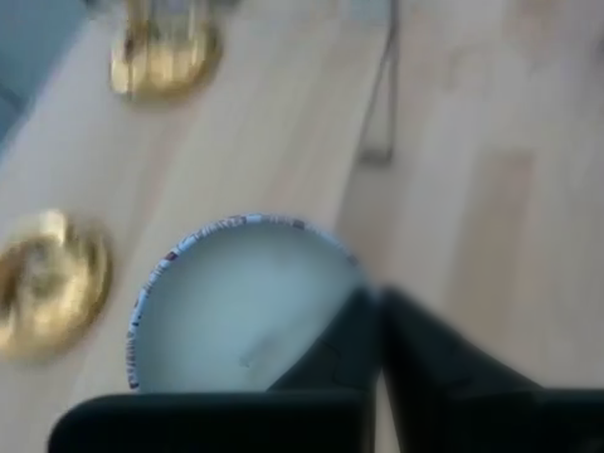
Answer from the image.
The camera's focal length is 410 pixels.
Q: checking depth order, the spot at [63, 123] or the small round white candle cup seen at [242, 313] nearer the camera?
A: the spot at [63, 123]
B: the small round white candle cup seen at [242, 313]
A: B
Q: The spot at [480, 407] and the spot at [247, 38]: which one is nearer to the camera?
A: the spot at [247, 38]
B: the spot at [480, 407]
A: B
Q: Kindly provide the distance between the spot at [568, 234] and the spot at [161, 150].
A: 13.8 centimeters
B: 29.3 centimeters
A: B
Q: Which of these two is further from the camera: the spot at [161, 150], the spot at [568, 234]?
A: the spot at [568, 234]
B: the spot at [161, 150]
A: A
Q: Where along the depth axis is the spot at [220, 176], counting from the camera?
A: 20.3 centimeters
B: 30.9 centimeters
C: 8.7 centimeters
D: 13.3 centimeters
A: A
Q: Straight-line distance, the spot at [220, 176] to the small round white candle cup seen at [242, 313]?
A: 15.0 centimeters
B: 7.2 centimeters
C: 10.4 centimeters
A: C
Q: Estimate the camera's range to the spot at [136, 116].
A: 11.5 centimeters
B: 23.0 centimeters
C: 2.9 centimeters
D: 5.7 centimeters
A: B
